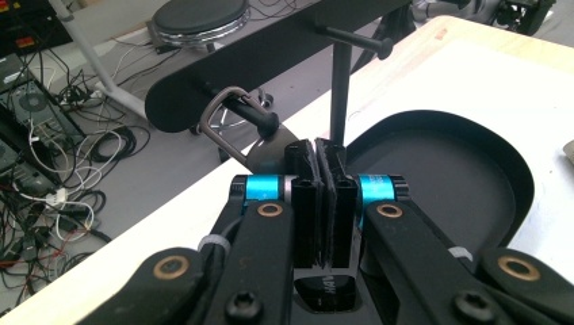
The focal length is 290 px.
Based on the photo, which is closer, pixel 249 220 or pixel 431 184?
pixel 249 220

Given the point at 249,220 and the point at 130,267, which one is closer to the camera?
the point at 249,220

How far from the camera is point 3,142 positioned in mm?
1011

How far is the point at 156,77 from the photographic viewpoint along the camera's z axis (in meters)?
1.628

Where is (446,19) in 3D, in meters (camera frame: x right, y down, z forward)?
(0.297, -0.267, 0.545)

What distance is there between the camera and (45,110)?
3.856 feet

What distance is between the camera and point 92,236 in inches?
40.52

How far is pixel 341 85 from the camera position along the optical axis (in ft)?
0.662

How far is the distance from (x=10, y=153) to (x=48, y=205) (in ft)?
0.711

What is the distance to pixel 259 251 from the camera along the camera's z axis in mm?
61

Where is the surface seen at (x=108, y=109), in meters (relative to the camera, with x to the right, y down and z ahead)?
(-0.896, -0.269, 1.467)

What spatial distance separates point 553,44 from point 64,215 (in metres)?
1.428

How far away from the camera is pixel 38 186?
3.632ft

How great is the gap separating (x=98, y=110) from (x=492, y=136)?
5.465 feet

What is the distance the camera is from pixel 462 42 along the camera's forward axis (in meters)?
0.457

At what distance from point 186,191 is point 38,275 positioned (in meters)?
0.990

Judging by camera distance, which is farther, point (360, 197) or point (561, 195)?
point (561, 195)

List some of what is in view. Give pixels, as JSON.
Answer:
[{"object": "dark round tag", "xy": [267, 155]}, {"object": "metal ring", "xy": [218, 122]}]
